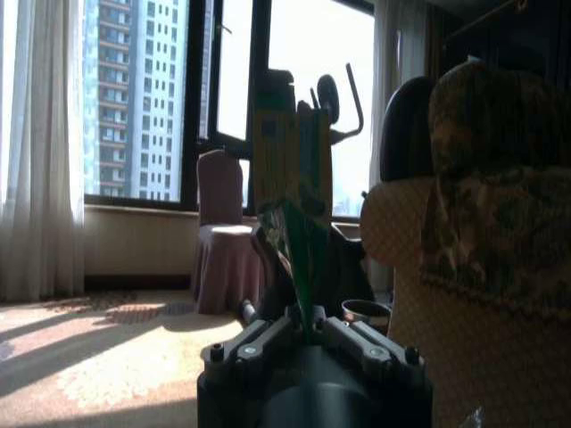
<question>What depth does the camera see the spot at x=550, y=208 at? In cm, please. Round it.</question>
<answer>52 centimeters.</answer>
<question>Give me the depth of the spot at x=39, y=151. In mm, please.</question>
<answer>1891 millimeters.</answer>
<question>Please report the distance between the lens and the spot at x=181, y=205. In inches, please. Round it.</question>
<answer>98 inches.</answer>
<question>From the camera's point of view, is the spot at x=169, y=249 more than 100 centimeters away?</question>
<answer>Yes.</answer>
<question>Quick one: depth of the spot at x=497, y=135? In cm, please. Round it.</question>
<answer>80 centimeters.</answer>
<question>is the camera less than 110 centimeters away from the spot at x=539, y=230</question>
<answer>Yes.</answer>
